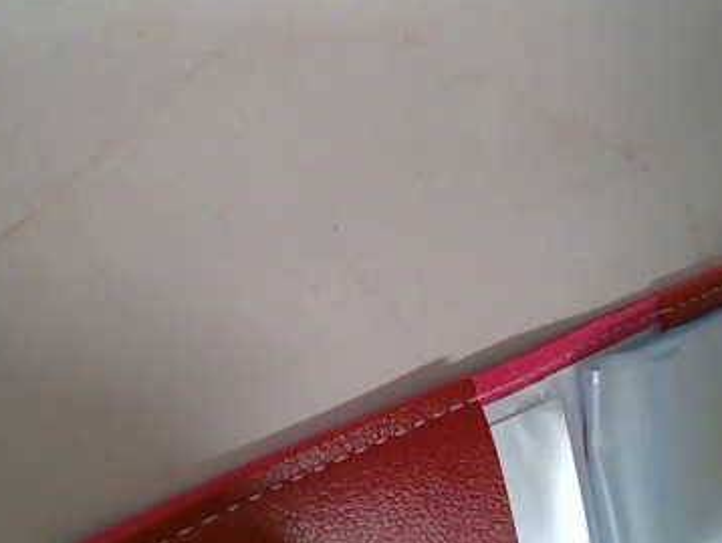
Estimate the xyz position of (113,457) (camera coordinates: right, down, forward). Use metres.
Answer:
(-0.026, 0.020, 0.081)

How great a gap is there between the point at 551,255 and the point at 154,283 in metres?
0.06

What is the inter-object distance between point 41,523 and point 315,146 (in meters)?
0.05

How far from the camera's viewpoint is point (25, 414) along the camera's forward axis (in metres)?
0.08

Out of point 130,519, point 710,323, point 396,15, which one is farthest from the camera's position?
point 710,323

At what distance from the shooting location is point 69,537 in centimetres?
7.8

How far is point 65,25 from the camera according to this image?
0.257 ft

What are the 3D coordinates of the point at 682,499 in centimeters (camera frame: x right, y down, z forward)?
(5.2, 3.7, 13.1)

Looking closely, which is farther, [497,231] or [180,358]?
[497,231]

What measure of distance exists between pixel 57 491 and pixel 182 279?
26 mm

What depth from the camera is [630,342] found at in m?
0.13

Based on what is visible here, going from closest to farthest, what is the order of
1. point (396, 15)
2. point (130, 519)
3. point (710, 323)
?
point (130, 519) < point (396, 15) < point (710, 323)

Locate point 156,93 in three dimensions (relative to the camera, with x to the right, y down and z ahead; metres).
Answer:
(-0.022, -0.019, 0.084)

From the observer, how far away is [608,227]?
12.6 cm

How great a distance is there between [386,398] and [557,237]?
0.04 m

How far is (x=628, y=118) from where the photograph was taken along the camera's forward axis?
0.421 ft

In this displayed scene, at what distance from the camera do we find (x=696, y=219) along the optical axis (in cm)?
13.9

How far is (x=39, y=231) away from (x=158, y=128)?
17mm

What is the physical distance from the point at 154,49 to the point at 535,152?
0.06 m

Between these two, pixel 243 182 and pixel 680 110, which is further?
pixel 680 110

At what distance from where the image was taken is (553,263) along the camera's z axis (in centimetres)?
11.9

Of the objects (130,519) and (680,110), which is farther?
(680,110)

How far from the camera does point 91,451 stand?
7.9cm
